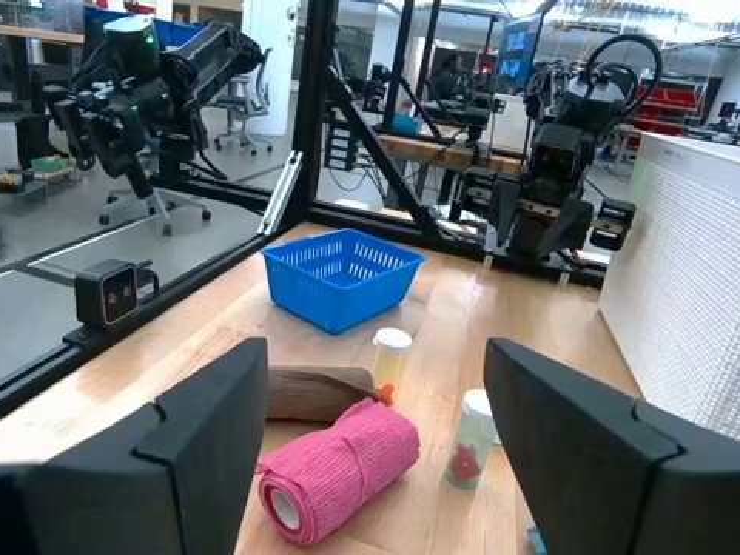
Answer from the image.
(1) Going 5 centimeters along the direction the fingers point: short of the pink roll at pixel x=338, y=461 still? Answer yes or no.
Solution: Yes
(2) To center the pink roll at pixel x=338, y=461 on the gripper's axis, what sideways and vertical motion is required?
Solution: Left: 1.0 centimeters, down: 12.8 centimeters
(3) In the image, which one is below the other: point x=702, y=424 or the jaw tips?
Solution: Point x=702, y=424
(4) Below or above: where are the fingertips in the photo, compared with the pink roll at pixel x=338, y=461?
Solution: Above
